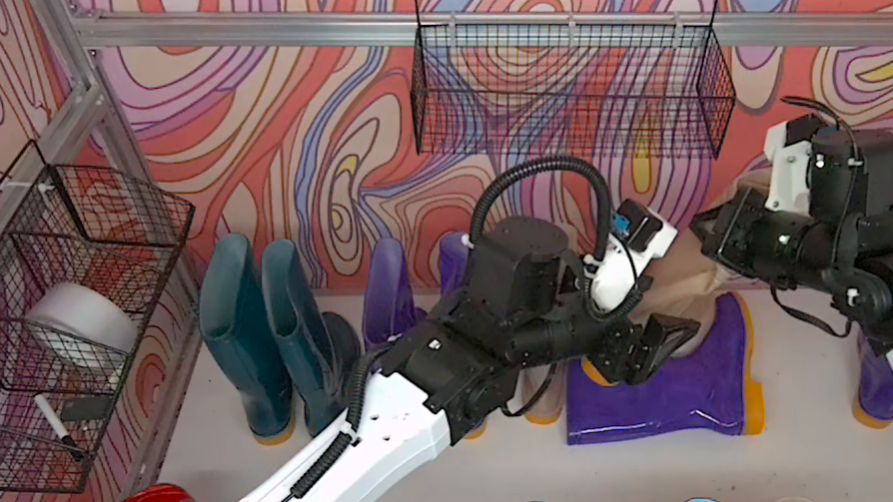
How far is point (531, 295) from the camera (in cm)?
55.0
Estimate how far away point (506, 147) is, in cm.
107.3
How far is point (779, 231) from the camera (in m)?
0.61
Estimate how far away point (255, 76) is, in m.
0.98
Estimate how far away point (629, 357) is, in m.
0.64
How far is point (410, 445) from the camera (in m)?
0.50
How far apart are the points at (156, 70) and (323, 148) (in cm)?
23.0
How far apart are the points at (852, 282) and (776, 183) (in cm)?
16.2
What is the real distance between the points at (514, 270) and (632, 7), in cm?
57.6
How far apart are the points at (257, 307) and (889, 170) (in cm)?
65.4
